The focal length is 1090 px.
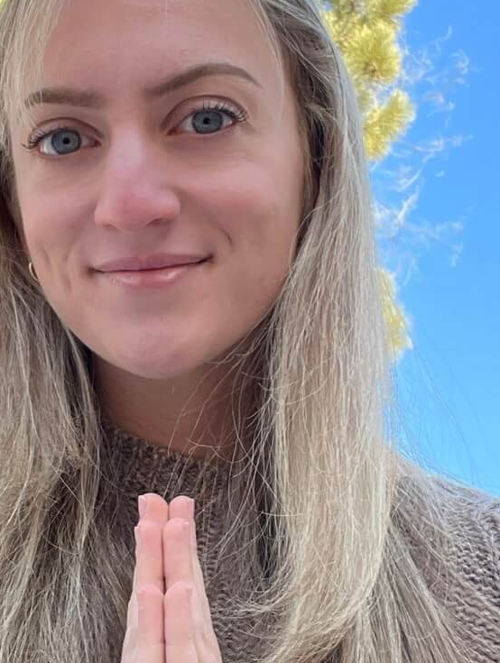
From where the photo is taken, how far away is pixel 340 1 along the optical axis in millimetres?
4453

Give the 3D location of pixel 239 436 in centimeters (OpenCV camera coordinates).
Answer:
(-1, 9, 92)

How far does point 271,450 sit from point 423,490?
161 millimetres

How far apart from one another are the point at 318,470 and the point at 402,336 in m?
2.77

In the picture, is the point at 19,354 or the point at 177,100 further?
the point at 19,354

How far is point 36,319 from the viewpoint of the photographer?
965mm

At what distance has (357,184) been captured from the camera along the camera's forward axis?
95cm

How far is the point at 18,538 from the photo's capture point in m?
0.88

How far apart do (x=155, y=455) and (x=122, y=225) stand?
23 centimetres

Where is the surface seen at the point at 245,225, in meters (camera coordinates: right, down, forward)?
(0.00, -0.08, 0.82)

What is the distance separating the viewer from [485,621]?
885 millimetres

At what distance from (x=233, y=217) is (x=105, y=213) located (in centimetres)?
10

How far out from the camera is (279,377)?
889mm

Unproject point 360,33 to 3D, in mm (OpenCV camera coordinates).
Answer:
(413, -1124, 4200)

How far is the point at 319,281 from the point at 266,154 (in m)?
0.12

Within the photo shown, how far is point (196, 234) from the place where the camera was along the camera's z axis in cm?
80

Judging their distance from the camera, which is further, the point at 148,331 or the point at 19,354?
the point at 19,354

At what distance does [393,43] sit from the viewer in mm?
4492

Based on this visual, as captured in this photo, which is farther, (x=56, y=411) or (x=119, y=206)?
(x=56, y=411)

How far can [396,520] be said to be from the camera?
95cm

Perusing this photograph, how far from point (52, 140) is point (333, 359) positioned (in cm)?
28
